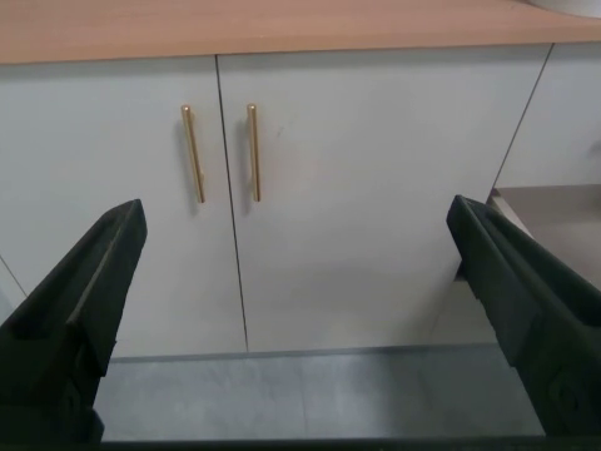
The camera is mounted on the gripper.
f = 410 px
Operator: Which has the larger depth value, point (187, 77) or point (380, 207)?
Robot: Point (380, 207)
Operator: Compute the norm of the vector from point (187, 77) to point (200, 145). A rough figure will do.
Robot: 9 cm
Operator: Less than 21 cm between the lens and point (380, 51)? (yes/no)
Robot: No
